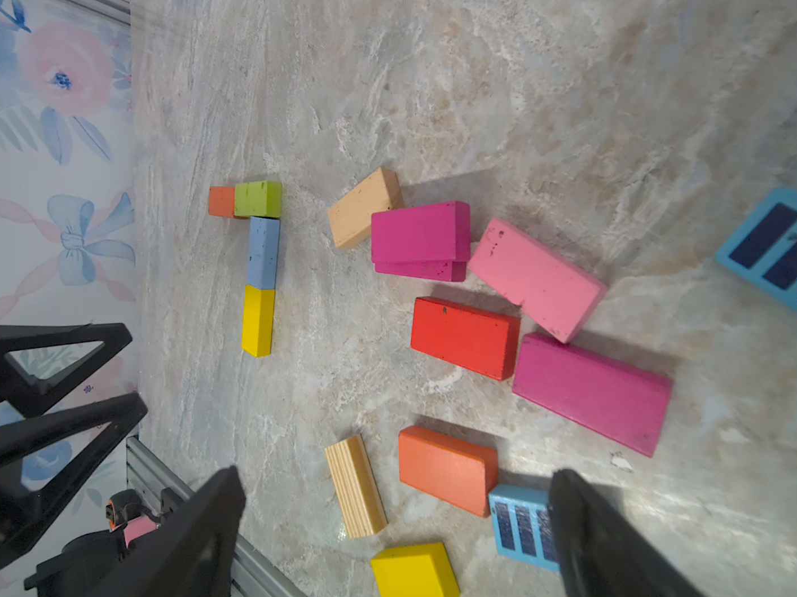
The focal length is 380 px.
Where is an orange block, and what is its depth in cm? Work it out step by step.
Location: (450, 468)
Edges: (398, 455), (495, 485)
Size in the image = √((495 − 398)² + (485 − 455)²) = 102 px
Real size ≈ 6.2 cm
Depth = focal length × real size ÷ size in the image = 380 × 6.2 ÷ 102 = 23.1 cm
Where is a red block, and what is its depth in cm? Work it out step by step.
Location: (461, 334)
Edges: (457, 365), (472, 307)
Size in the image = √((472 − 457)² + (365 − 307)²) = 60 px
Real size ≈ 3.2 cm
Depth = focal length × real size ÷ size in the image = 380 × 3.2 ÷ 60 = 20.3 cm
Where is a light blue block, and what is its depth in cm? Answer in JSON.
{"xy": [262, 226], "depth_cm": 34.4}
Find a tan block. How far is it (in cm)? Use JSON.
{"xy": [375, 195], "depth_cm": 25.1}
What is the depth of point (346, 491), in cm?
27.3
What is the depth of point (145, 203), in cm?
60.9
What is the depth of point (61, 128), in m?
0.638
